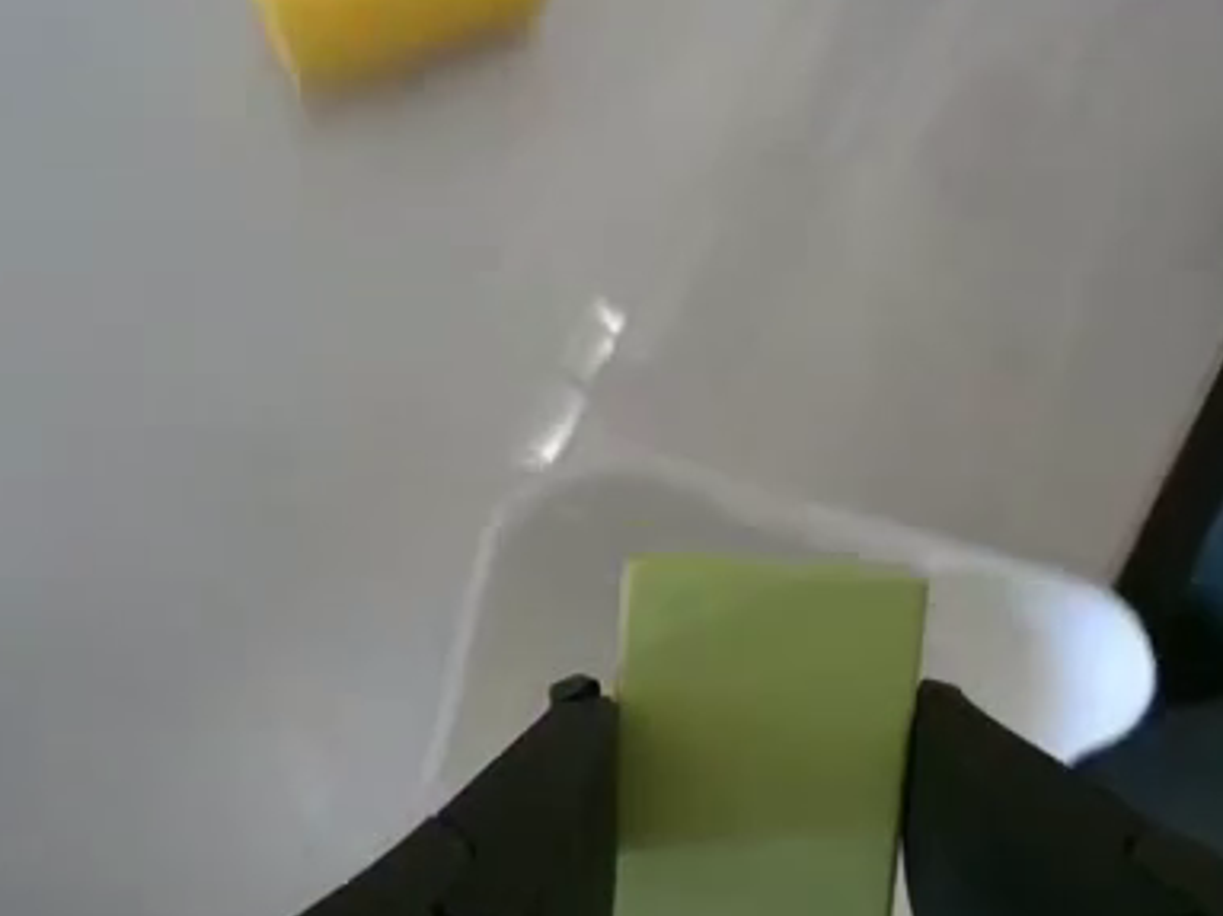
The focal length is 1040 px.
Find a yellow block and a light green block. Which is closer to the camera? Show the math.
Yellow block: pixel (359, 17), depth ~ 22.3 cm
Light green block: pixel (771, 652), depth ~ 9.9 cm
Comparison: 9.9 < 22.3
Closer: light green block
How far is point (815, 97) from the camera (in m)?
0.266
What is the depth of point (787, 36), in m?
0.263
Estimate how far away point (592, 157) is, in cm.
25.5
